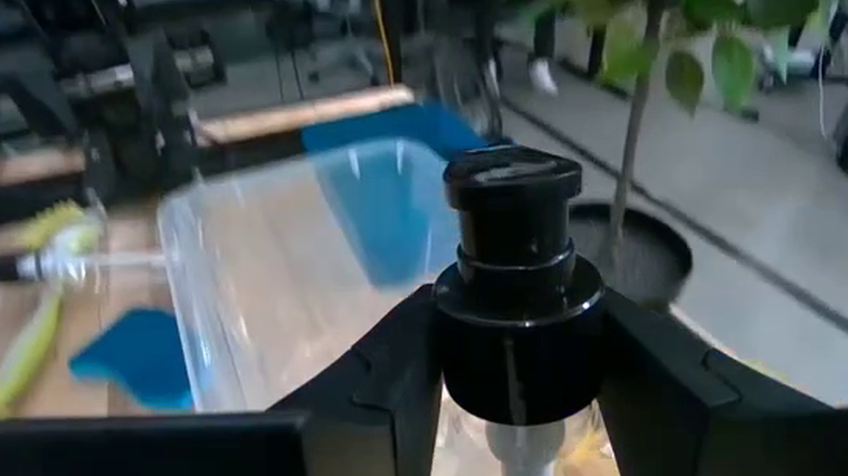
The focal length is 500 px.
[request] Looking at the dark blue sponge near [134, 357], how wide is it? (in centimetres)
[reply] Approx. 8.6 cm
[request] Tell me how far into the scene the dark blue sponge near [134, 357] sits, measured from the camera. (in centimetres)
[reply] Approx. 38.8 cm
